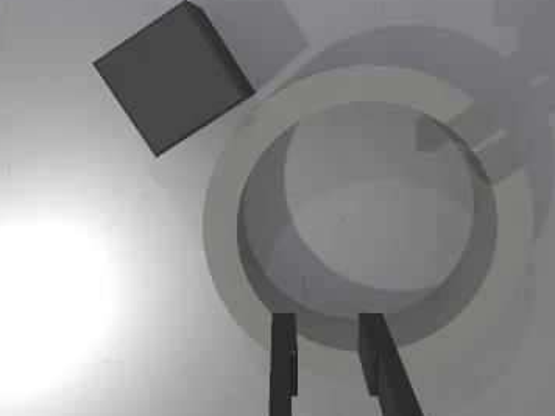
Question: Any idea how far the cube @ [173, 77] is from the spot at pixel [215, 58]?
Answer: 0.5 inches

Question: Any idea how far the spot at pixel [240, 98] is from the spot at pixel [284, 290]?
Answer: 2.9 inches

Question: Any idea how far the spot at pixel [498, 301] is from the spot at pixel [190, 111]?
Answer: 4.1 inches

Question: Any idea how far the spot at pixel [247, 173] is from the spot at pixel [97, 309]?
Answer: 3.2 inches

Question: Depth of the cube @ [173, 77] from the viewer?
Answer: 6.2 inches

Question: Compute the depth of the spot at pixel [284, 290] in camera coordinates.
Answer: 8.1 inches

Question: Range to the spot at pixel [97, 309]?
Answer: 8.2 inches

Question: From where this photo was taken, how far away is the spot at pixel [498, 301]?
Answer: 7.0 inches

